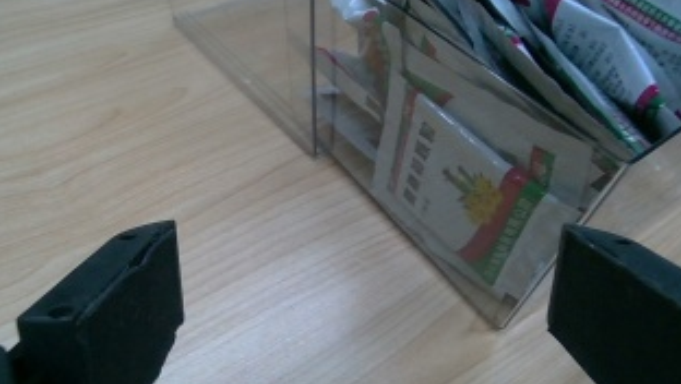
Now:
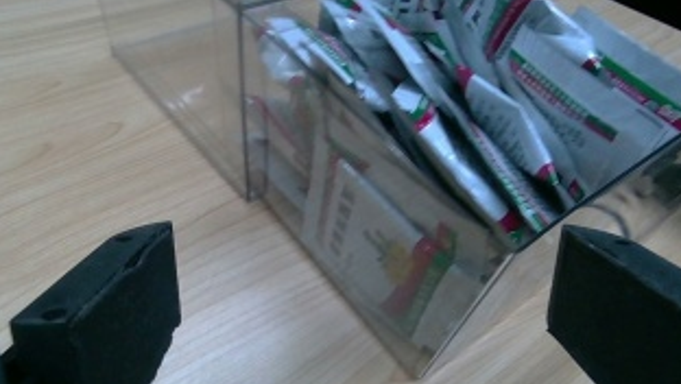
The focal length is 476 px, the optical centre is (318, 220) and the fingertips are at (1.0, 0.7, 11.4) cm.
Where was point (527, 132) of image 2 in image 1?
[627, 52]
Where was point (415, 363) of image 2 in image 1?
[496, 313]
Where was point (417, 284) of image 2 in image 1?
[505, 221]
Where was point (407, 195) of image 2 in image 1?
[495, 122]
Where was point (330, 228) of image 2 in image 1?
[405, 173]
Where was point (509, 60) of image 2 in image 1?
out of view
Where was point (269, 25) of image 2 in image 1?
out of view
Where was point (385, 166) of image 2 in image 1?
[471, 93]
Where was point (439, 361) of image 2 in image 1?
[524, 308]
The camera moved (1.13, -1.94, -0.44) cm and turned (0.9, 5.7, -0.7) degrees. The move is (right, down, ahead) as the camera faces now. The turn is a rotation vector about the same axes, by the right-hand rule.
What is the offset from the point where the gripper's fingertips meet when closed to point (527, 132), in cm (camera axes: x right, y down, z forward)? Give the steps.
In image 1: (627, 52)
Lens distortion: small
Corrected for the turn = (627, 52) rotated by (-0.9, -5.7, 0.7) degrees = (564, 73)
Parallax in y = 73 − 132 = -59 px
Pixels from centre = 73 − 220 = -147 px
Depth = (focal length × move down − pixels from centre × move ahead) / parallax = (476 × (-1.94) − (-147) × (-0.44)) / (-59) = (-923.44 − 64.68) / (-59) = -988.12 / (-59) = 16.7 cm
Right of the camera = (x − centre x) × depth / focal length = (527 − 318) × 16.7 / 476 = 7.3 cm
Down from the camera = (y − centre y) × depth / focal length = (132 − 220) × 16.7 / 476 = -3.1 cm
From the fingertips = (right, down, depth) − fingertips = (7.3, -3.1, 16.7) − (1.0, 0.7, 11.4) = (6.3, -3.8, 5.3) cm
If I closed now, would that point be between the fingertips? no
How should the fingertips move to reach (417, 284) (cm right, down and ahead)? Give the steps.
In image 1: (505, 221)
Lens distortion: small
Corrected for the turn = (505, 221) rotated by (-0.9, -5.7, 0.7) degrees = (452, 230)
Parallax in y = 230 − 284 = -54 px
Pixels from centre = 230 − 220 = 10 px
Depth = (focal length × move down − pixels from centre × move ahead) / parallax = (476 × (-1.94) − 10 × (-0.44)) / (-54) = (-923.44 − (-4.4)) / (-54) = -919.04 / (-54) = 17.0 cm
Right of the camera = (x − centre x) × depth / focal length = (417 − 318) × 17.0 / 476 = 3.5 cm
Down from the camera = (y − centre y) × depth / focal length = (284 − 220) × 17.0 / 476 = 2.3 cm
From the fingertips = (right, down, depth) − fingertips = (3.5, 2.3, 17.0) − (1.0, 0.7, 11.4) = (2.5, 1.6, 5.6) cm
If I closed now, would that point be between the fingertips? no
